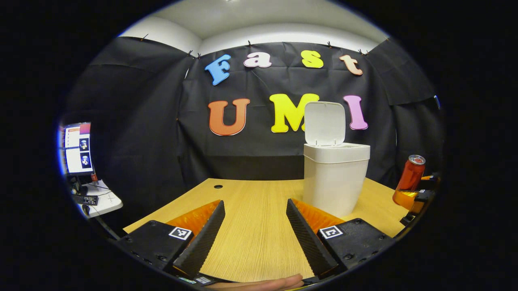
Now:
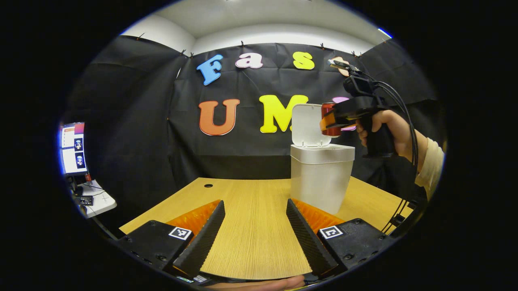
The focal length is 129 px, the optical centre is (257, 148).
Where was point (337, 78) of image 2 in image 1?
[347, 76]
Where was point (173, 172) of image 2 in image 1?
[182, 173]
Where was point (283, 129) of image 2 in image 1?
[295, 128]
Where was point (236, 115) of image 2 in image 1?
[247, 115]
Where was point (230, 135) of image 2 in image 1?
[241, 135]
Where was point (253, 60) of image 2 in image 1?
[262, 60]
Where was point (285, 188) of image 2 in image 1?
[297, 189]
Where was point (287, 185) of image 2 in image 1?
[300, 186]
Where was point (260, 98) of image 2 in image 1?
[271, 98]
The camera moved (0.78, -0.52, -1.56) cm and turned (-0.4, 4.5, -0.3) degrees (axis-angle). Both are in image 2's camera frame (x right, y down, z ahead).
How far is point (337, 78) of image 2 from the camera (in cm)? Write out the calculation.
Same point in image 1: (347, 76)
Lens distortion: too large to triangulate
Depth by eye: about 80.5 cm
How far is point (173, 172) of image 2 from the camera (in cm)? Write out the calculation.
Same point in image 1: (182, 173)
Lens distortion: too large to triangulate
Depth by eye: about 77.2 cm
